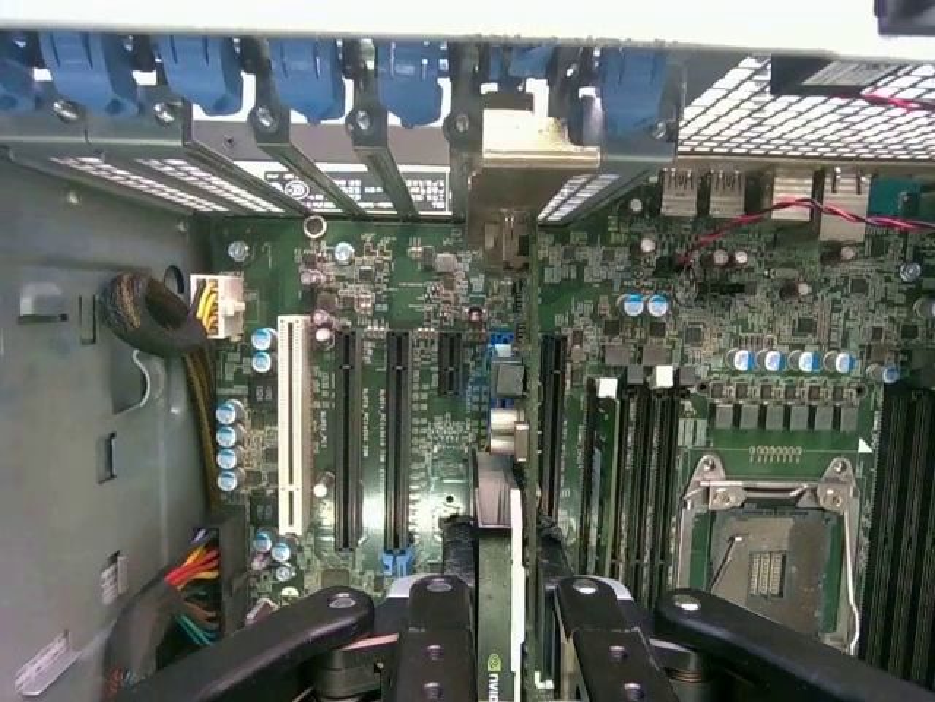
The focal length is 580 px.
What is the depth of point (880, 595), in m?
0.243
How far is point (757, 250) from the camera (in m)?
0.229
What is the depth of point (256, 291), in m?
0.227
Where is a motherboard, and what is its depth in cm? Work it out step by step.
Pixel: (696, 398)
Endpoints: (218, 376), (880, 430)
Span in pixels = √((880 − 218)² + (430 − 376)²) = 664 px
True span ≈ 27.4 cm
Distance from the camera = focal length × true span / span in pixels = 580 × 27.4 / 664 = 23.9 cm
